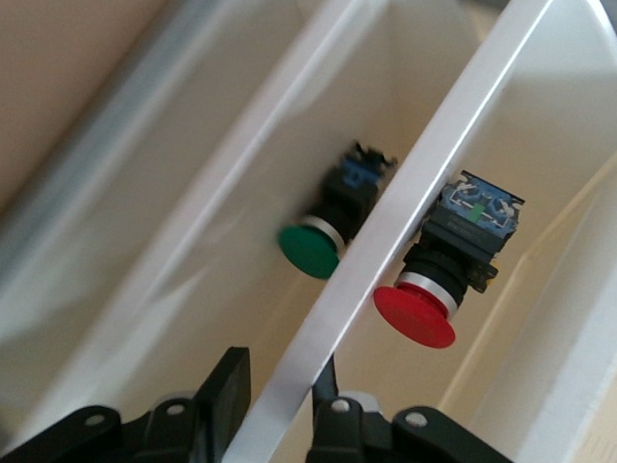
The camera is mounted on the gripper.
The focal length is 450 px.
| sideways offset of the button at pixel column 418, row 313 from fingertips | right: 5.2 cm |
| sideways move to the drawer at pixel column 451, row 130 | right: 6.1 cm |
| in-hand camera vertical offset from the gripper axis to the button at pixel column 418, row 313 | up: 2.2 cm |
